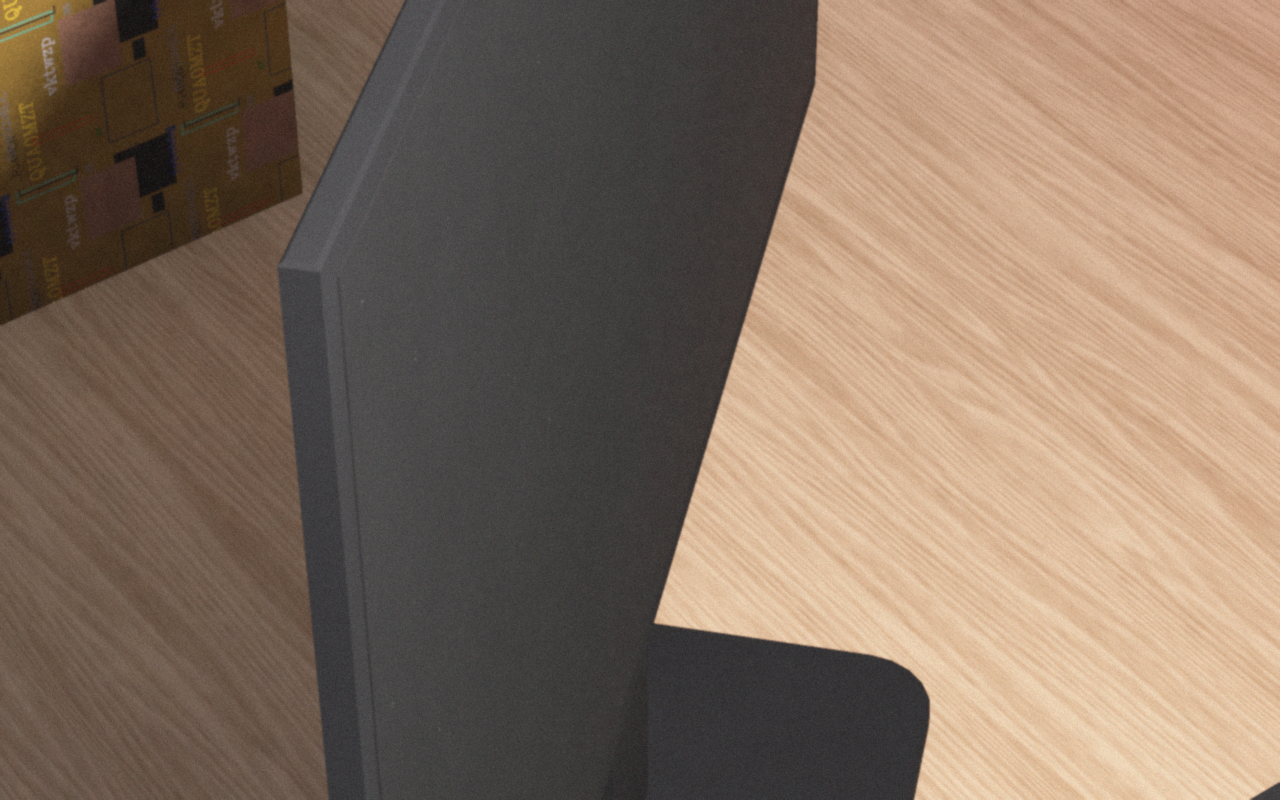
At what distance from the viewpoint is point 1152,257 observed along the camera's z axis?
1.388 m

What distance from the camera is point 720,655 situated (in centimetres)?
119.5

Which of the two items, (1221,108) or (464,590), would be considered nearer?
(464,590)

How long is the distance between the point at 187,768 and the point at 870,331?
35.1 centimetres

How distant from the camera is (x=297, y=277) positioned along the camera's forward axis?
59.5 cm

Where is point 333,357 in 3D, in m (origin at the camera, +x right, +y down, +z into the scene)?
(-0.057, -0.008, 0.611)

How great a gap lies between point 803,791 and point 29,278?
1.359ft

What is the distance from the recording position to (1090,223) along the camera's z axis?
140.6 centimetres

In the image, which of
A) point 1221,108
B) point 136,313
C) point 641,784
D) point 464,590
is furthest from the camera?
point 1221,108

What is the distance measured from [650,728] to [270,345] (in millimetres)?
274

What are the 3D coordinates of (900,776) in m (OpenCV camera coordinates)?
(0.091, 0.131, 1.150)

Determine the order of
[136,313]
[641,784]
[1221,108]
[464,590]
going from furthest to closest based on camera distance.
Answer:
[1221,108], [136,313], [641,784], [464,590]

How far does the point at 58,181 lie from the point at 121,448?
0.385ft

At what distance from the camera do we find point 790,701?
117.8cm

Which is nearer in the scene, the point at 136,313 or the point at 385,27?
the point at 136,313

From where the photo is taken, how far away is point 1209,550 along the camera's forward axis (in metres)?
1.251

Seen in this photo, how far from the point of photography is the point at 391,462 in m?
0.665

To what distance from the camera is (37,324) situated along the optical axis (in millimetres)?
1358

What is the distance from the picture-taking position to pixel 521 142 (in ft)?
2.452

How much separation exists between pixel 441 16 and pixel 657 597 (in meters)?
0.413

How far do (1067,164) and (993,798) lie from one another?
37.8 cm

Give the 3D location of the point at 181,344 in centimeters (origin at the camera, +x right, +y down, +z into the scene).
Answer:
(-18.7, -2.3, 134.7)
